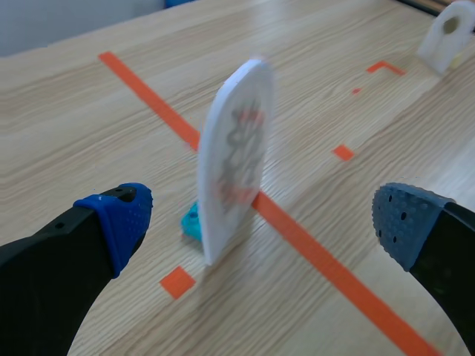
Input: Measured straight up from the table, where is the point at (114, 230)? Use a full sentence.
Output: The point at (114, 230) is 14.4 centimetres above the table.
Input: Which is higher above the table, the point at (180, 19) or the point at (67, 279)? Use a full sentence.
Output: Of the point at (180, 19) and the point at (67, 279), the point at (67, 279) is higher.
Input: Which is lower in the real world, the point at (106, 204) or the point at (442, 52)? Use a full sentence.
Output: Of the point at (106, 204) and the point at (442, 52), the point at (442, 52) is lower.
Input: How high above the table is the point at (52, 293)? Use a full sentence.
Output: The point at (52, 293) is 15.5 centimetres above the table.
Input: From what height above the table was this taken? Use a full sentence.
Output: The camera is 23.0 centimetres above the table.
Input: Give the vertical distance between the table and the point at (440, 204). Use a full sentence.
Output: The point at (440, 204) is 16.5 centimetres above the table.
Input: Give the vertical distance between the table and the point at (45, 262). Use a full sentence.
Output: Relative to the table, the height of the point at (45, 262) is 16.2 centimetres.
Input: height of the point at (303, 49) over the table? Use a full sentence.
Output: Measured up from the table, the point at (303, 49) is at 0.0 centimetres.
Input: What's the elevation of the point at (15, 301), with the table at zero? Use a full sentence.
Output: The point at (15, 301) is 16.5 centimetres above the table.
